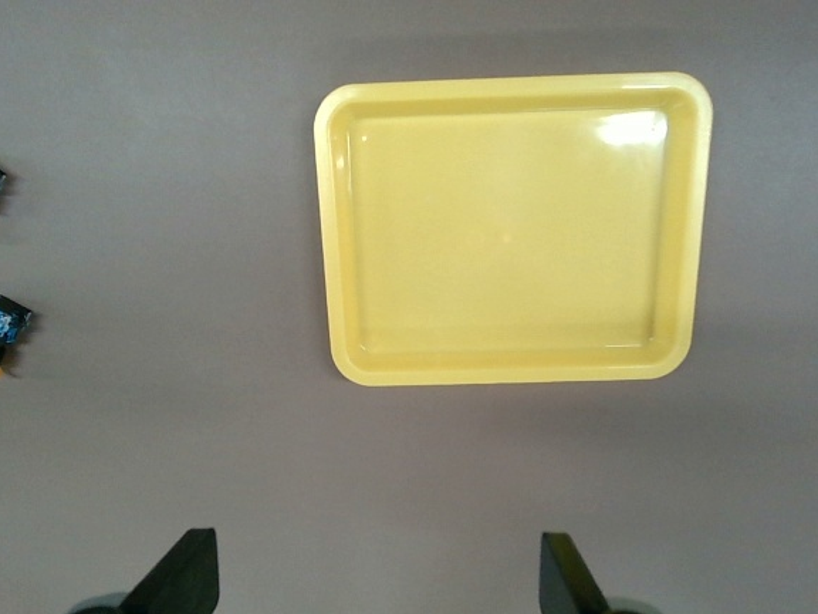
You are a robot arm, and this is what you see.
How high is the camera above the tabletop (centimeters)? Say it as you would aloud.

Fifty-two centimetres.

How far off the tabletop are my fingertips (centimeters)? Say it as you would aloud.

Thirty-seven centimetres.

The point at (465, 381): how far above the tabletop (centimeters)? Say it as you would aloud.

Two centimetres.

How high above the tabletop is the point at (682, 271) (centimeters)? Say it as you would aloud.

Two centimetres.

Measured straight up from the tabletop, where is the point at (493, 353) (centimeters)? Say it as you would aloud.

Zero centimetres.

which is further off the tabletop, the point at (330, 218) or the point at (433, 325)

The point at (330, 218).

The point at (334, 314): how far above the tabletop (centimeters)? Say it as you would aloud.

Two centimetres.

